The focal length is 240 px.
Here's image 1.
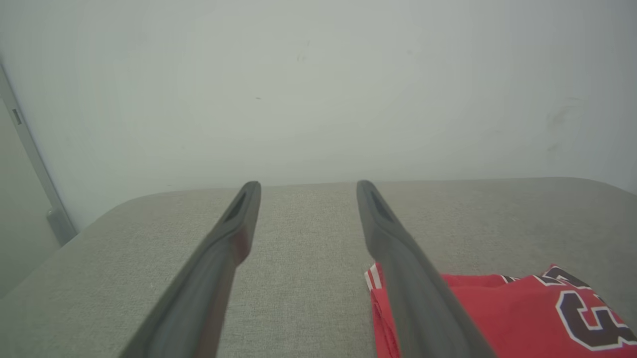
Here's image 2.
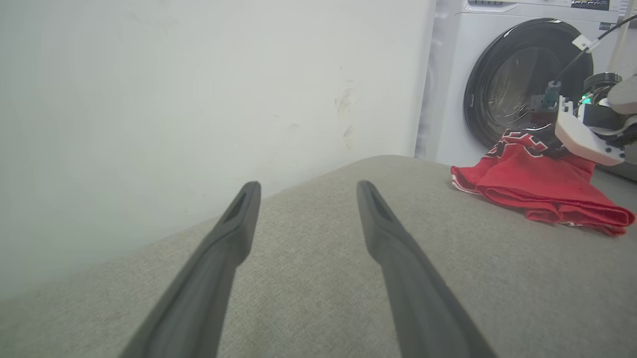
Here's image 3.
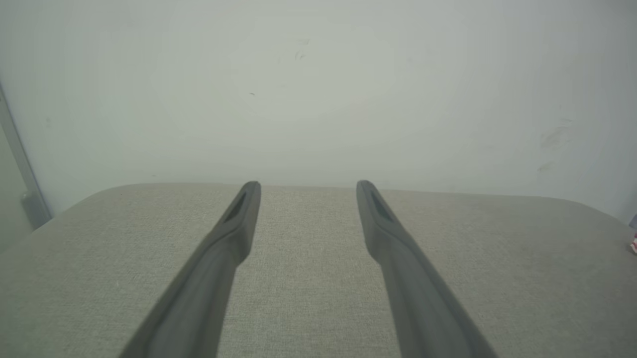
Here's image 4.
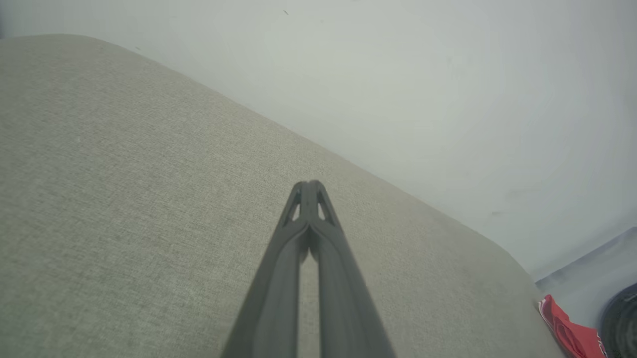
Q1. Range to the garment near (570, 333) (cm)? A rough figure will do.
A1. 37

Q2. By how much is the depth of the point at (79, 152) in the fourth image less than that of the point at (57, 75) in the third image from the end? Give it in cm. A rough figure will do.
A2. 9

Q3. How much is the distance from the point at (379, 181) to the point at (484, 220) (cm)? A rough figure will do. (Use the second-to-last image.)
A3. 30

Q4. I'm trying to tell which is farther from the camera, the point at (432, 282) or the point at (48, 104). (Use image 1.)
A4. point at (48, 104)

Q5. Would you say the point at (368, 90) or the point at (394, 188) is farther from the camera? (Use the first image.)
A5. point at (368, 90)

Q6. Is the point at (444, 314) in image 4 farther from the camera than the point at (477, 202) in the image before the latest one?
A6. no

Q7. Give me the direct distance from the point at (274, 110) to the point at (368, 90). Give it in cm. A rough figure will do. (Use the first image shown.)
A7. 24

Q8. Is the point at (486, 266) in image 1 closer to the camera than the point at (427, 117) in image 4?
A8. yes

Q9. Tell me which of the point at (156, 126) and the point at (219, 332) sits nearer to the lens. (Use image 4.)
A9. point at (219, 332)

